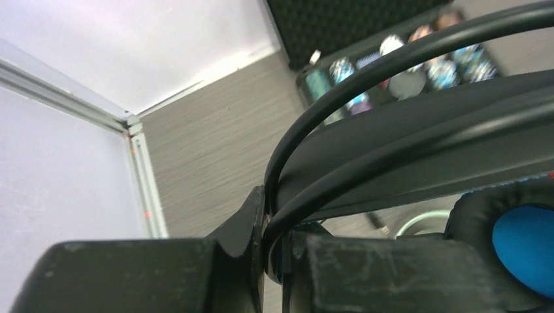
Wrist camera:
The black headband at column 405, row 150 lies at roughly 3in from the camera.
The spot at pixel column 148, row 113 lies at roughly 27in from the camera.
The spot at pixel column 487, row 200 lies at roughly 7in from the camera.
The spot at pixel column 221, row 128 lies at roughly 25in from the camera.
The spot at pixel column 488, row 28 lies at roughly 3in from the camera.
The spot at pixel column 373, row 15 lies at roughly 21in from the camera.
